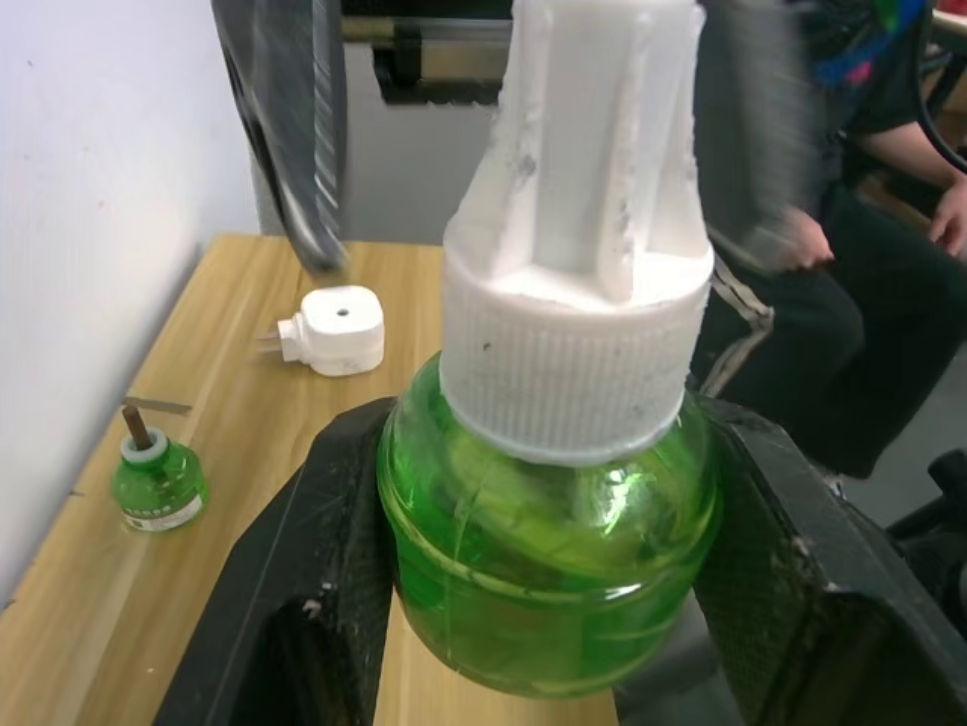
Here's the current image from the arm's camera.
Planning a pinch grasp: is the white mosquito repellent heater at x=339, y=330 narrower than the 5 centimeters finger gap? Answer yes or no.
No
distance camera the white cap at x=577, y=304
0.053 meters
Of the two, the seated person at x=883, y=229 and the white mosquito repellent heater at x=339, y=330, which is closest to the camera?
The white mosquito repellent heater
